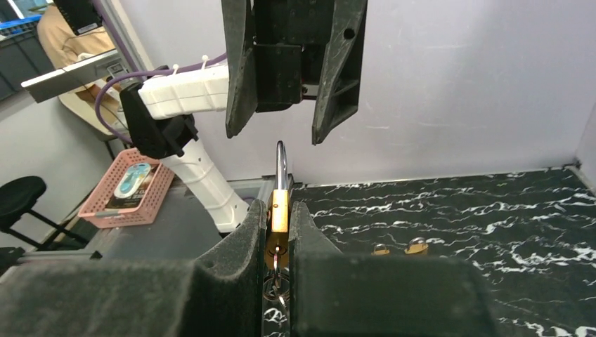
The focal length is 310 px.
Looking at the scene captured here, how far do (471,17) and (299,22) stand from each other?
552mm

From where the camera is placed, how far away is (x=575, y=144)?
74.6 centimetres

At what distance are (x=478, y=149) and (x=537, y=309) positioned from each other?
0.41 m

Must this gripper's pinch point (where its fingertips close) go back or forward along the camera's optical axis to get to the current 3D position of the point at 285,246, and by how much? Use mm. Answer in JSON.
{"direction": "back", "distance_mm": 18}

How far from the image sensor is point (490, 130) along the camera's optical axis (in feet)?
2.46

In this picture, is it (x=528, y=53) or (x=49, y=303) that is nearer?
(x=49, y=303)

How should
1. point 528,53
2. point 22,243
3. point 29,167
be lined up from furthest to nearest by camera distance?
1. point 29,167
2. point 22,243
3. point 528,53

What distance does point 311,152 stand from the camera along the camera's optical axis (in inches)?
34.24

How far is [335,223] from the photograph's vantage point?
0.75m

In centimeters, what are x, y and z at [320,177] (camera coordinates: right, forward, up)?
(6.4, 90.6, -1.7)

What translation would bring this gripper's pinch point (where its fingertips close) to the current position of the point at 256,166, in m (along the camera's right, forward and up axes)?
(-0.121, 0.784, 0.035)

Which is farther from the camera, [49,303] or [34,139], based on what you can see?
[34,139]

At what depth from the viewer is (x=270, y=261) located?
132 millimetres

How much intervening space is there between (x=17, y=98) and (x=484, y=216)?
8.887 feet

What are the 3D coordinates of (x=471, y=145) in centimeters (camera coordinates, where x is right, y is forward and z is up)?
(44.8, 78.5, 6.7)

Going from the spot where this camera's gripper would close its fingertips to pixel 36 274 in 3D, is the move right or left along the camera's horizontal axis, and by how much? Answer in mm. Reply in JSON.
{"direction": "left", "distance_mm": 20}

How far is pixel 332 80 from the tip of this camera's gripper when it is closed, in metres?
0.10

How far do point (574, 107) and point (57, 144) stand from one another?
2.91 meters

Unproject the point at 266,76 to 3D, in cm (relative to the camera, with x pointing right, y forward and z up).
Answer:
(-2.4, 22.3, 7.0)

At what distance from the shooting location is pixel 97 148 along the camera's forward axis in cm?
261.1

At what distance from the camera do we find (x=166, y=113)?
0.44 m

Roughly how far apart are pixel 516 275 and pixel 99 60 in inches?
45.09

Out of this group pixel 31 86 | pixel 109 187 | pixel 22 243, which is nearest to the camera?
pixel 31 86

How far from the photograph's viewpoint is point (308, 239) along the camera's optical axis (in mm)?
94

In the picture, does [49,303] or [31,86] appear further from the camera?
[31,86]

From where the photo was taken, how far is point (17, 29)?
1933 mm

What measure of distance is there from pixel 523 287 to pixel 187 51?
860 mm
